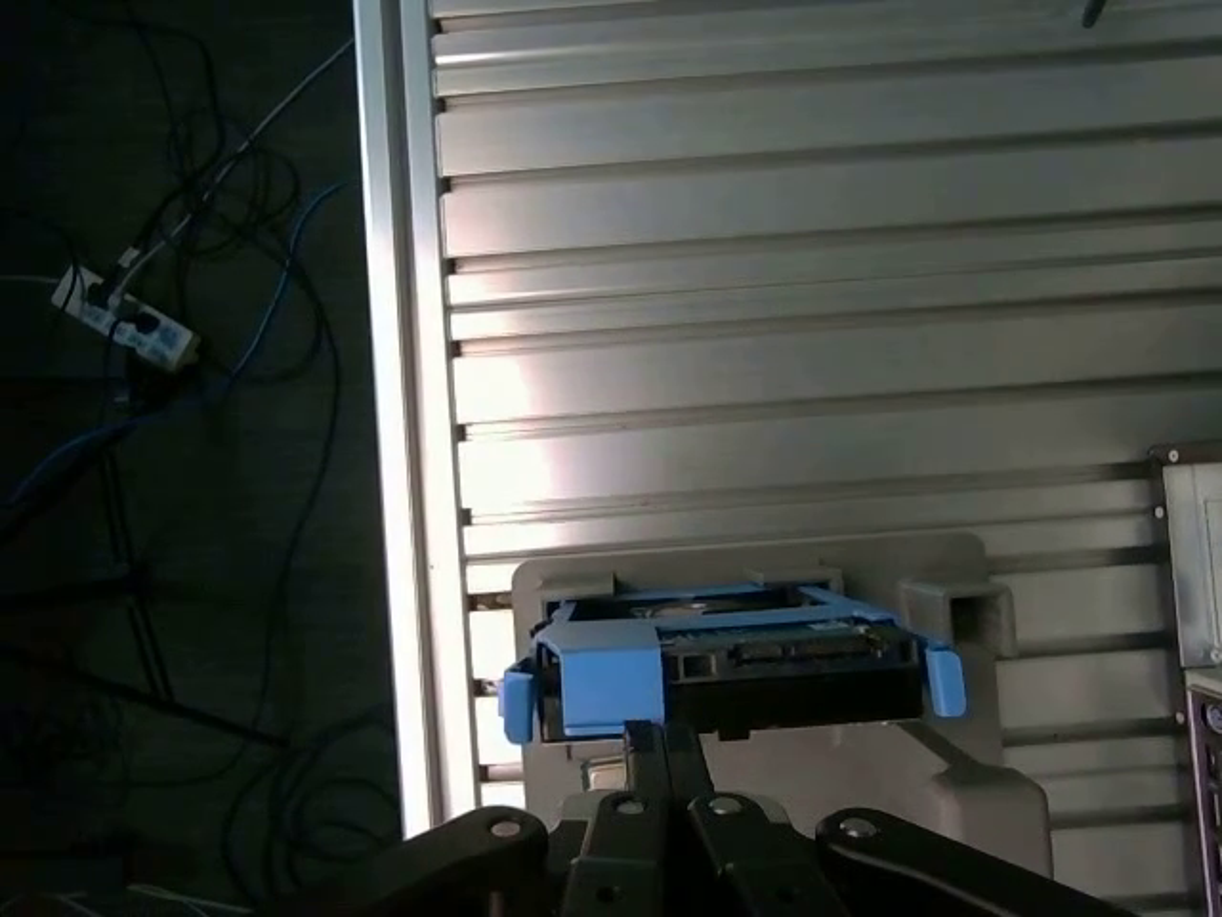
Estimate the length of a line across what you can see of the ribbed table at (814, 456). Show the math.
True span ≈ 36.0 cm
Edges: (380, 456), (1144, 456)
Span in pixels = 1144 - 380 = 764 px
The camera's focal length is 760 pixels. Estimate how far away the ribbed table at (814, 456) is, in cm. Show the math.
Distance from the camera = focal length × true span / span in pixels = 760 × 36.0 / 764 = 35.8 cm
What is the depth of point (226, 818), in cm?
117.3
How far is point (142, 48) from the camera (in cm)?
121.3
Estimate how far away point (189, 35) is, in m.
1.213
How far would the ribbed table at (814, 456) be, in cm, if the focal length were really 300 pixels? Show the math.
Distance from the camera = focal length × true span / span in pixels = 300 × 36.0 / 764 = 14.1 cm
